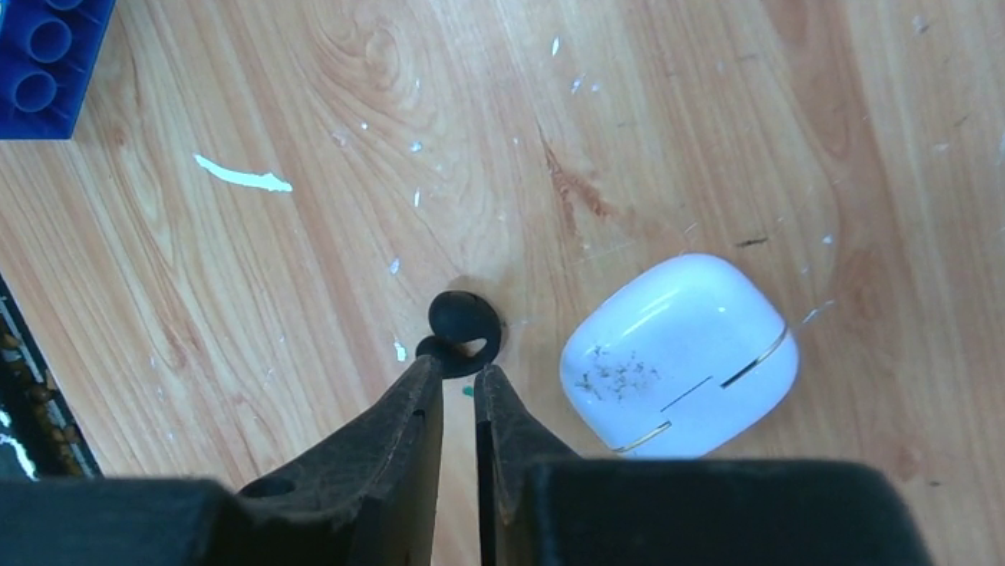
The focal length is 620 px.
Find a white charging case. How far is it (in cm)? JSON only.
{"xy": [679, 355], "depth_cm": 14.4}
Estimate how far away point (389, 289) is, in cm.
18.4
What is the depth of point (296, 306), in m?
0.193
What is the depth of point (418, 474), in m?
0.107
